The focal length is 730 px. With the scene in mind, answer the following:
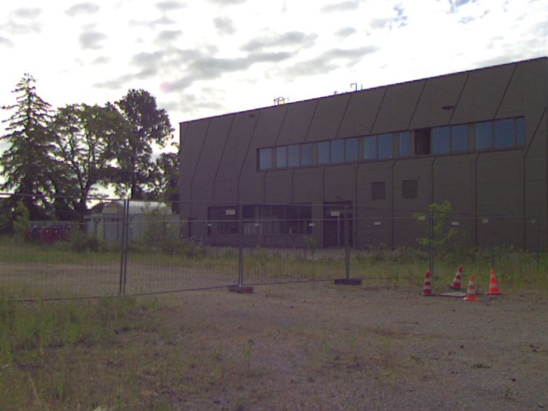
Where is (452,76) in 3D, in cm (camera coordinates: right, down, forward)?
(1017, -723, 4398)

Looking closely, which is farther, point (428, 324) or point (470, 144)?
point (470, 144)

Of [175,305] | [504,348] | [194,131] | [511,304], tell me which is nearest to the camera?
[504,348]

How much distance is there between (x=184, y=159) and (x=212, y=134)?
361 cm

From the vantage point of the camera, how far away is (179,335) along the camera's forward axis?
9.53 metres

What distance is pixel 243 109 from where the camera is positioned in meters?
54.7

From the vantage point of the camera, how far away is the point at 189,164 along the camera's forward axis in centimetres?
5889

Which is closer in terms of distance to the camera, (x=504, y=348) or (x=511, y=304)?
(x=504, y=348)

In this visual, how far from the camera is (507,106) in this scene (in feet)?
135

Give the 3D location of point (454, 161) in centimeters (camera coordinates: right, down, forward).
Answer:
(1017, -240, 4316)

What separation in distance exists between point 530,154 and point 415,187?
6927mm

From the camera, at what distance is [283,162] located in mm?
53629

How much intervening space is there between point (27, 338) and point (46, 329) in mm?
735

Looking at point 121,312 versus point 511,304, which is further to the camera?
point 511,304

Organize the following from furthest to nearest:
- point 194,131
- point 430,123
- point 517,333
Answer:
point 194,131, point 430,123, point 517,333

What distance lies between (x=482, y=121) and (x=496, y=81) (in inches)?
98.9

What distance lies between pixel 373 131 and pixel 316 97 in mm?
5101

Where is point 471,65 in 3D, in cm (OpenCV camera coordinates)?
(1090, -750, 4253)

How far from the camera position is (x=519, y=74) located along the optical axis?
40.9m

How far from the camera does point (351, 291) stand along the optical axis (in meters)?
16.0

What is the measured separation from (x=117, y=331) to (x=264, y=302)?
177 inches

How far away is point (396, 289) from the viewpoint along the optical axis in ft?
54.3

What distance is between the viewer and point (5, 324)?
9.30 meters
